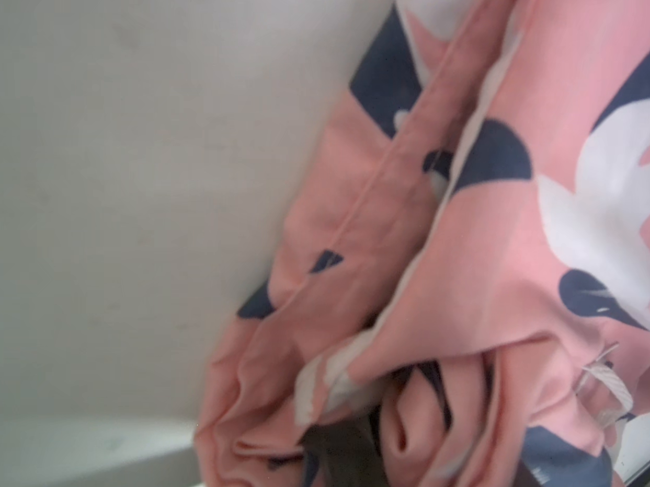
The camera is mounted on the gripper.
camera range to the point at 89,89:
4.5 cm
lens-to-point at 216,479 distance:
8.0 cm
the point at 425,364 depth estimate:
7.5 cm
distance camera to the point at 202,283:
6.2 cm
